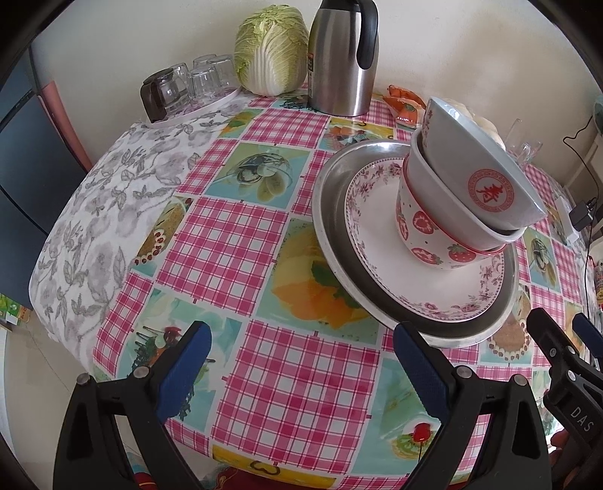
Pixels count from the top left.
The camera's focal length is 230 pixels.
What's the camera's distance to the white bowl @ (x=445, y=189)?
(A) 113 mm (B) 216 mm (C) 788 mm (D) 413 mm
(A) 113 mm
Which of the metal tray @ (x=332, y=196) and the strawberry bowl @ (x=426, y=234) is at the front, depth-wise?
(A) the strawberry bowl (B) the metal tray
(A) the strawberry bowl
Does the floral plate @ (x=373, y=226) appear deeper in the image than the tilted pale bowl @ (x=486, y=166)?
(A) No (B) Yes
(B) Yes
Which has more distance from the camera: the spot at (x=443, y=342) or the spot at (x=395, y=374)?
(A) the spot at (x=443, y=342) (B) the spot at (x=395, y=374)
(B) the spot at (x=395, y=374)
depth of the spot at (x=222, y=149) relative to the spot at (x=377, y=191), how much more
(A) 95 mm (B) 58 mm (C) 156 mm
(A) 95 mm
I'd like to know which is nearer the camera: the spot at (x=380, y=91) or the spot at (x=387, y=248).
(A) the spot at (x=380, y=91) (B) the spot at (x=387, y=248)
(B) the spot at (x=387, y=248)
